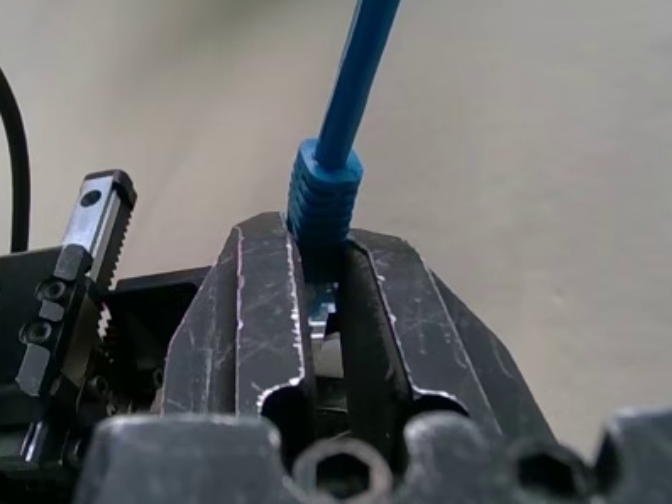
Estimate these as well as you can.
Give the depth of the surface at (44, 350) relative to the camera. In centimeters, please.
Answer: 12.5
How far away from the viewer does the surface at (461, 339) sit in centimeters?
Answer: 7.2
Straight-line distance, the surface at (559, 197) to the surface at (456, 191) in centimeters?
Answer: 2.3
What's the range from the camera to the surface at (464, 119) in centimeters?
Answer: 15.5
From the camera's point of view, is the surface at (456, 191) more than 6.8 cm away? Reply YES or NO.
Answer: YES.
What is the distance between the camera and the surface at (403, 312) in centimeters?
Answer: 7.4
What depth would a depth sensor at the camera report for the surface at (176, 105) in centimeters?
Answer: 23.7
